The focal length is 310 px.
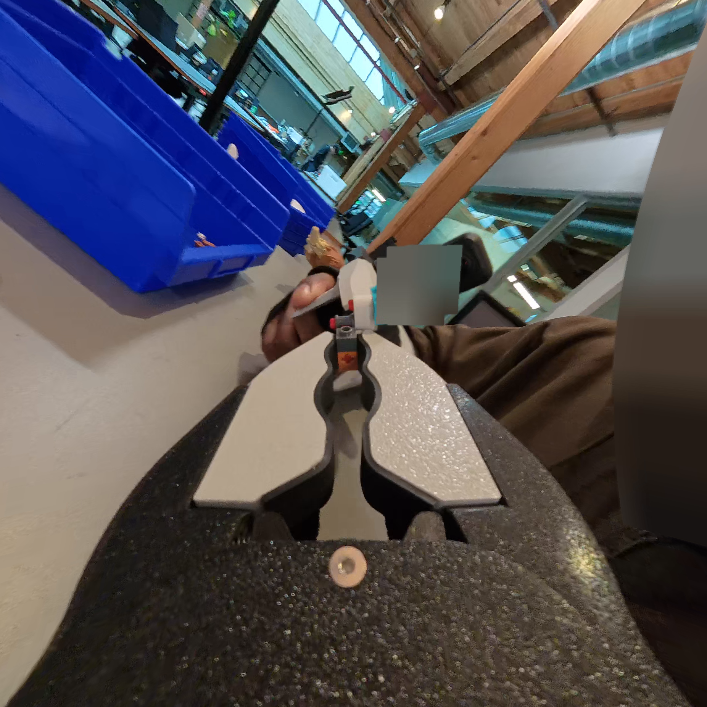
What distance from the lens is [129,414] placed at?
176mm

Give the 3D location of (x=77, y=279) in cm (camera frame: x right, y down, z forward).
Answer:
(-19.6, -5.2, 21.7)

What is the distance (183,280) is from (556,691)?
292 mm

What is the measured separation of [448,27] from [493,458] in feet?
19.09

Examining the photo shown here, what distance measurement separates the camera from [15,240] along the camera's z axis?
20.3 cm

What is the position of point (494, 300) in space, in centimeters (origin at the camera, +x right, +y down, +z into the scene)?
(44.0, -16.4, 96.8)

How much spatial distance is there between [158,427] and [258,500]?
0.15 m

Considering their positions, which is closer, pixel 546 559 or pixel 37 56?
pixel 546 559

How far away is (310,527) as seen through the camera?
207 mm

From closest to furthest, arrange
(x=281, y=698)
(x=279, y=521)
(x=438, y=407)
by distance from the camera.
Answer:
(x=281, y=698), (x=279, y=521), (x=438, y=407)

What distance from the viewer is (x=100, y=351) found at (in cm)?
18.9

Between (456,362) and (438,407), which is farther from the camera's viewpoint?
(456,362)

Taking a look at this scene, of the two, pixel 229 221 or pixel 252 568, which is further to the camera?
pixel 229 221

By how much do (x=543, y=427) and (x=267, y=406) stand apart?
32.2cm

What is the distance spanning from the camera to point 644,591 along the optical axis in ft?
0.67

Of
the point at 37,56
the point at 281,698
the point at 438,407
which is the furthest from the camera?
the point at 37,56

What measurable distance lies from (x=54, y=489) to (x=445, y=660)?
0.550ft

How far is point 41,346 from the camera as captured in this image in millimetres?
167

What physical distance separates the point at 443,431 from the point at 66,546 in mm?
155

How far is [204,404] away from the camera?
0.22 m

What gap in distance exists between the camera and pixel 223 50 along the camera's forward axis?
4.93 m

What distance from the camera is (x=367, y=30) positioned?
448.5 cm

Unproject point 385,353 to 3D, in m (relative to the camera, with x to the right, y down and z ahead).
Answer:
(0.012, 0.000, 0.111)
